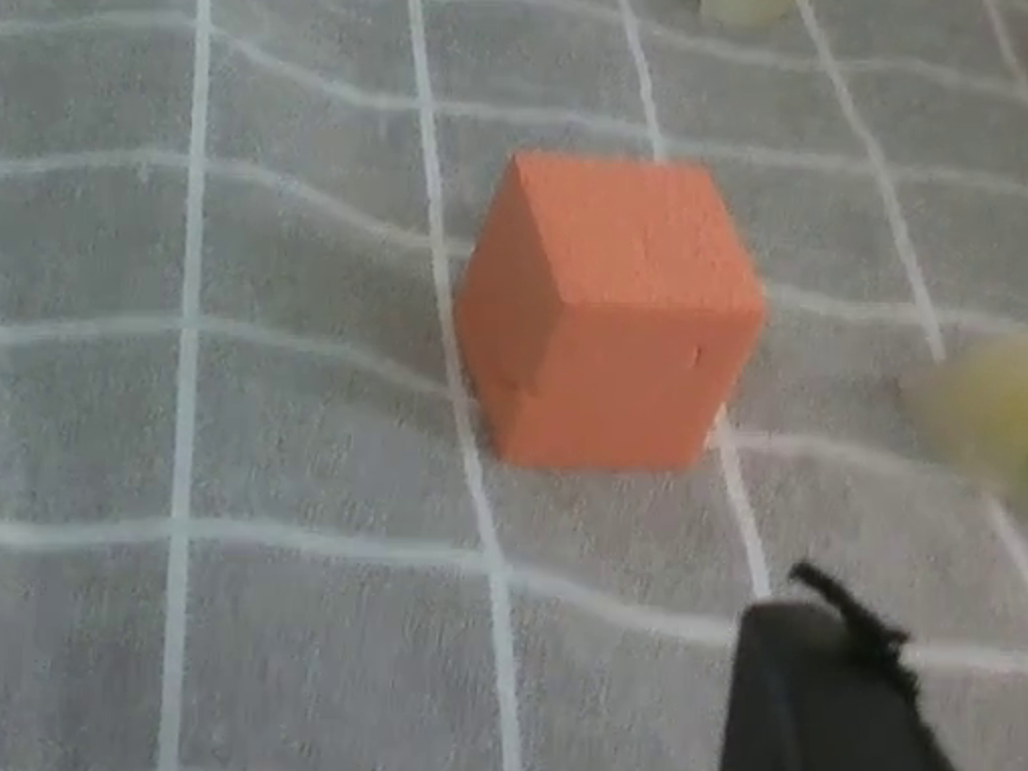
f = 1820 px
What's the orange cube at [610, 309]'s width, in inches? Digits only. 2.0
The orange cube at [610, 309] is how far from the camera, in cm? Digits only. 27.7
